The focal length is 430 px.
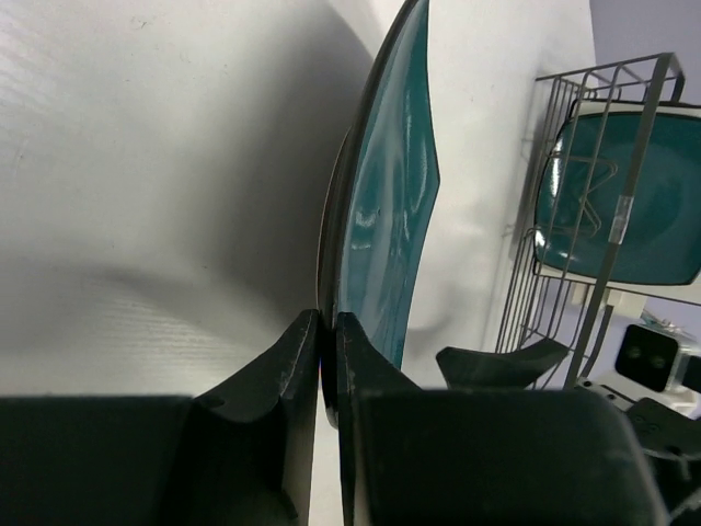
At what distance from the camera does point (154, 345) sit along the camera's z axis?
0.180 metres

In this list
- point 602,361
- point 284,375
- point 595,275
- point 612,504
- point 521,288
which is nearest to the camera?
point 612,504

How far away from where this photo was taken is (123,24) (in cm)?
13.7

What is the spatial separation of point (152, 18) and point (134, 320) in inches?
4.34

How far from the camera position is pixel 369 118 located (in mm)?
135

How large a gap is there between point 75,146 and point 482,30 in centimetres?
30.6

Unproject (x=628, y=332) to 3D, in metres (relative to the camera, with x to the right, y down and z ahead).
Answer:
(0.217, 0.048, 0.325)

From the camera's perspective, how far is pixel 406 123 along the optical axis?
163mm

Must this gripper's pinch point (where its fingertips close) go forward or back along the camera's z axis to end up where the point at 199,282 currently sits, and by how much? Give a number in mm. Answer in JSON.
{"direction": "forward", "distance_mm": 40}

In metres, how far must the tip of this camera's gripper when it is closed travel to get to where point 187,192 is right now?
0.079

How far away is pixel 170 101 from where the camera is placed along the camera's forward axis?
0.513 feet

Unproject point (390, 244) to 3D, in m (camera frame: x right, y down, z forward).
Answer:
(0.018, -0.010, 0.170)

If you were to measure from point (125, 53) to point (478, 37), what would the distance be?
275 millimetres

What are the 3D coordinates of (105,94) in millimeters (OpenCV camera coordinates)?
(-79, -57, 139)

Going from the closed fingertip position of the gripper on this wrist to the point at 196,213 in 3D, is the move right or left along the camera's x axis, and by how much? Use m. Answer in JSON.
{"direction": "left", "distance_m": 0.057}

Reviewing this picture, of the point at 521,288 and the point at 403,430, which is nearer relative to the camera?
the point at 403,430

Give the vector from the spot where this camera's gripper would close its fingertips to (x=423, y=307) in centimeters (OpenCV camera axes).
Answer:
(7.5, 1.6, 23.4)

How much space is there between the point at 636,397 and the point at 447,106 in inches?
9.81

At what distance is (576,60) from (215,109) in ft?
1.795

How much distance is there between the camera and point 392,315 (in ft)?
0.617

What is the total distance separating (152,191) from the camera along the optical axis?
161 millimetres

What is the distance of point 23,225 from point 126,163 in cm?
3.8

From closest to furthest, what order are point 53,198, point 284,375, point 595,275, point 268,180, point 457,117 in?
point 284,375, point 53,198, point 268,180, point 457,117, point 595,275

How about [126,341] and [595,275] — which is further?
[595,275]

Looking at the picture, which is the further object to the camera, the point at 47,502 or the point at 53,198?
the point at 53,198

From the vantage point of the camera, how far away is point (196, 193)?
17.6 centimetres

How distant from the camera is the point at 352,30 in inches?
8.57
